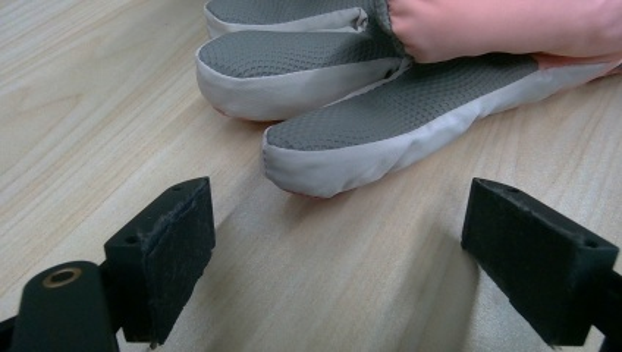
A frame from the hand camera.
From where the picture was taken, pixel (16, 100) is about 131 mm away.
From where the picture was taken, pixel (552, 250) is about 61 mm away.
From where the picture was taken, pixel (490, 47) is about 92 mm away.
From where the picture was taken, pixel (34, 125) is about 125 mm away.
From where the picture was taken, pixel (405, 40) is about 87 mm away.
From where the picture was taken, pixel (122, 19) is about 155 mm away.
